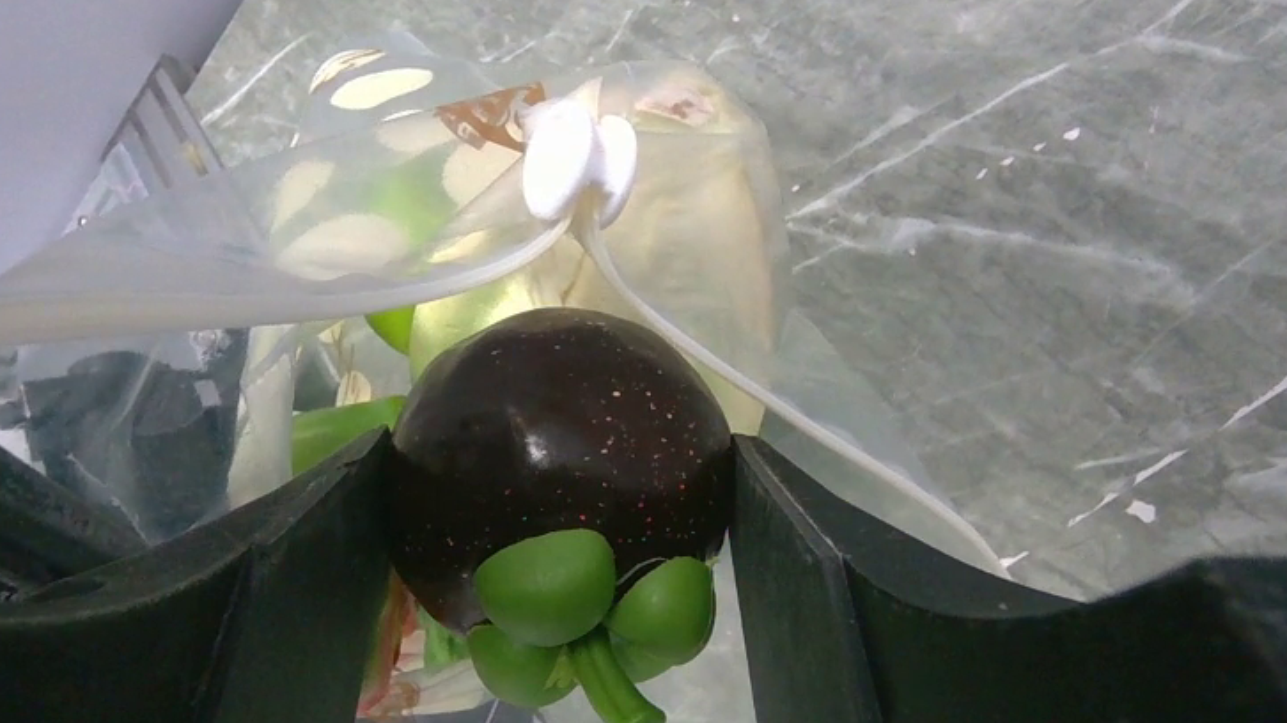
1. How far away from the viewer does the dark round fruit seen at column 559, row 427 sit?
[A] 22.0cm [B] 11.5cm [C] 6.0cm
B
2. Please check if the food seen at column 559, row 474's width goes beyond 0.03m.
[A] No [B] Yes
B
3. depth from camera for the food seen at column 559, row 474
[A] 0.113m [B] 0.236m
A
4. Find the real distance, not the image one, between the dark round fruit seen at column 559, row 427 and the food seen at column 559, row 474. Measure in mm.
7mm
